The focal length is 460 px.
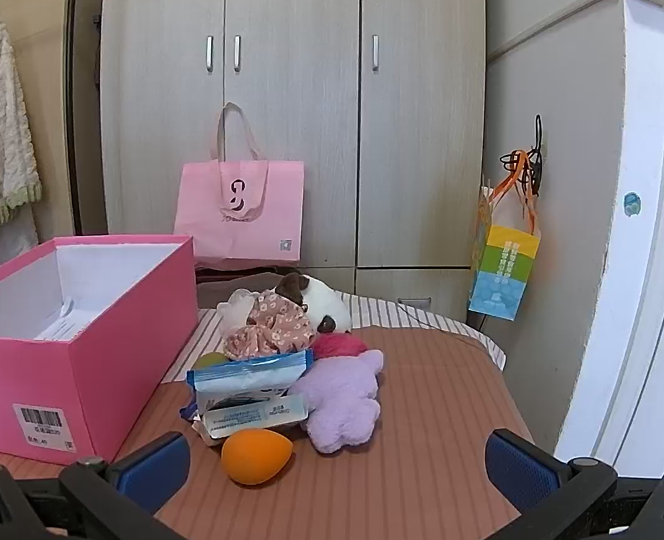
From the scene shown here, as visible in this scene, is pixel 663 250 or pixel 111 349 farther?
pixel 663 250

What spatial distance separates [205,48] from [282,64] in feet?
0.682

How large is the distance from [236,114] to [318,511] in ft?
3.472

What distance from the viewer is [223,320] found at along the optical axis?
45.9 centimetres

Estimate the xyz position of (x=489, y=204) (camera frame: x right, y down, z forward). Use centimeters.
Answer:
(32.2, -13.9, 90.9)

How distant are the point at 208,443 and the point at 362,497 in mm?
122

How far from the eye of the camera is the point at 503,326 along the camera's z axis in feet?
3.549

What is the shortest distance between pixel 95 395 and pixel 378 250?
1.042 metres

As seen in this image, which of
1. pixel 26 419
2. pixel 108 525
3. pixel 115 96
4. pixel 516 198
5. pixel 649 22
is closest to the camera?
pixel 108 525

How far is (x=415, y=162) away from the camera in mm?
1211

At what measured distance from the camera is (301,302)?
0.427 m

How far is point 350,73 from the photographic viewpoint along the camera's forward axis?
3.708ft

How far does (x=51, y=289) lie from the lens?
51.8 cm

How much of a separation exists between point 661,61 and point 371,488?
0.722 meters

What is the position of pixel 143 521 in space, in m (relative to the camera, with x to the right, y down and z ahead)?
(-0.031, 0.040, 0.063)

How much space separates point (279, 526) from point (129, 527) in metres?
0.232

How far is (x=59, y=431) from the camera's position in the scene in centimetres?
27.5

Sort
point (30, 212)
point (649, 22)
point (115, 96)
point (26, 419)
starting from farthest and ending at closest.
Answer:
1. point (30, 212)
2. point (115, 96)
3. point (649, 22)
4. point (26, 419)

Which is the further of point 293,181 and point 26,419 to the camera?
point 293,181

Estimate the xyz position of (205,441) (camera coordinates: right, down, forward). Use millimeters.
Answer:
(-96, 127, 321)

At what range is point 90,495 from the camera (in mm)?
66

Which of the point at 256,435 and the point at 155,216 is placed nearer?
the point at 256,435

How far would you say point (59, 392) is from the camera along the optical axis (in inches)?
10.41
